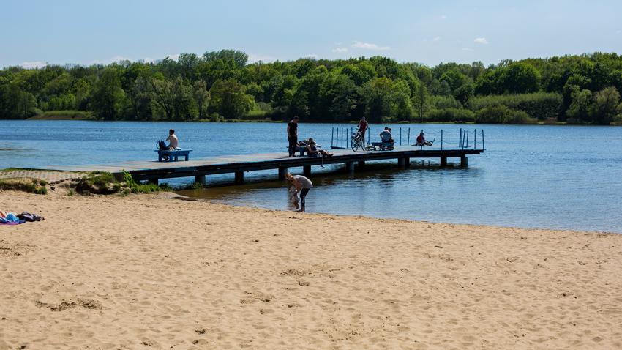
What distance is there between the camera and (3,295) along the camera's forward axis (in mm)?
8508

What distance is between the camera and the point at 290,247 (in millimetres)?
11883

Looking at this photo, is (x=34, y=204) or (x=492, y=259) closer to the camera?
(x=492, y=259)

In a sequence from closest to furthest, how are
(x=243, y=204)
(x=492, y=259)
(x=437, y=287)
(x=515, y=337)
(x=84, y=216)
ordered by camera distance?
(x=515, y=337) → (x=437, y=287) → (x=492, y=259) → (x=84, y=216) → (x=243, y=204)

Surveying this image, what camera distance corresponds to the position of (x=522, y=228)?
15.9 m

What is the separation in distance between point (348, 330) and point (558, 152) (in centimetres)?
5148

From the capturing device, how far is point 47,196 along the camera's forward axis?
1791 cm

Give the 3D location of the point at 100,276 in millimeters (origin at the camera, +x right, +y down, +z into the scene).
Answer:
(-2820, 1358, 9531)

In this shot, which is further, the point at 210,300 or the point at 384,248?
the point at 384,248

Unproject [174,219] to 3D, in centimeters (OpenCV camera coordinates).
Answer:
(-282, 91, 1469)

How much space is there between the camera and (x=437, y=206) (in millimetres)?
22109

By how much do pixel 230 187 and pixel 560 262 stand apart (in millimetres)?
17176

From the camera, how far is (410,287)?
9.55 m

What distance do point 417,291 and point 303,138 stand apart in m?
62.7

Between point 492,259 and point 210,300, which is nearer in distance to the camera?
point 210,300

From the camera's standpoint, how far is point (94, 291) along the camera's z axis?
8.87 m

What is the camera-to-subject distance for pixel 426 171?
36.0 m

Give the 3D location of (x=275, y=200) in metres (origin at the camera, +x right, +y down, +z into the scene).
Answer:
(-1.13, 0.82, 22.58)

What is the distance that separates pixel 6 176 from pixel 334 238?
1148 cm

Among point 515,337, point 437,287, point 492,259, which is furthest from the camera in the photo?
point 492,259

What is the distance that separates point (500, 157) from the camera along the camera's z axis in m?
49.1

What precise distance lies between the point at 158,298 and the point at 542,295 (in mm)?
4946

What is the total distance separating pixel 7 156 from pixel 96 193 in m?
26.9
